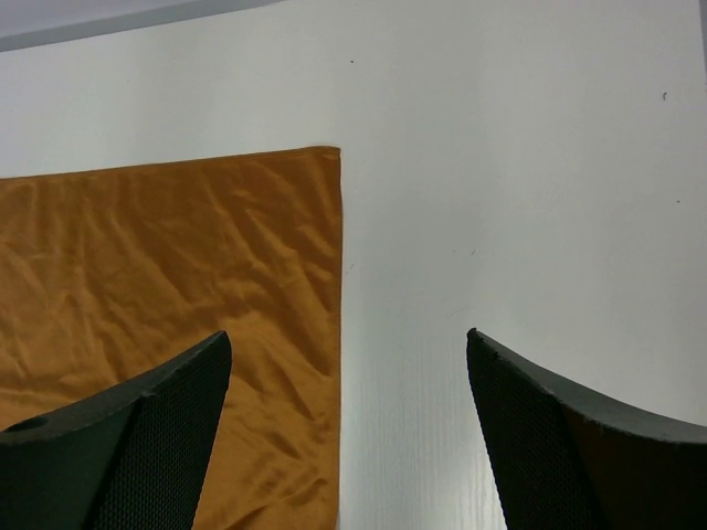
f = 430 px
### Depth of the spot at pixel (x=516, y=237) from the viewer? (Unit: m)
Close to 0.359m.

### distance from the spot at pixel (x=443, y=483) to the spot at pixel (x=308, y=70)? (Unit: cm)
Just about 39.6cm.

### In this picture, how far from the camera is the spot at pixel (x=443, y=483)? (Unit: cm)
34.6cm, roughly.

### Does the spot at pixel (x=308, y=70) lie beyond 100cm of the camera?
Nope.

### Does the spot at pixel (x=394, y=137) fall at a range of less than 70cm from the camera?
Yep.

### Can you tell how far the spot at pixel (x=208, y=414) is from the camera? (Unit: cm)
Depth: 12.1cm.

